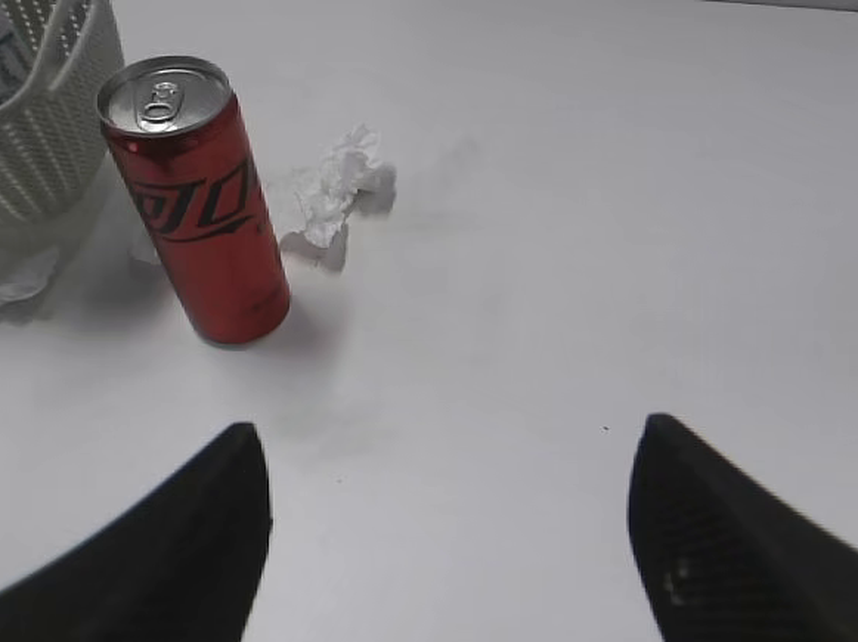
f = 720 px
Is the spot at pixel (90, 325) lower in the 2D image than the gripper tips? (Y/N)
N
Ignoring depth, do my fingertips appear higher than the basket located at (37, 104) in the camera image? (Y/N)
N
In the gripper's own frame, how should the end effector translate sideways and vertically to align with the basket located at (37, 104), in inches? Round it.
8 inches to the left; 1 inch up
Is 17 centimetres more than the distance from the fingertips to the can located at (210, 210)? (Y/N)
N
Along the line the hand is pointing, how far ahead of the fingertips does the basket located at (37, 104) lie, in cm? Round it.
27 centimetres
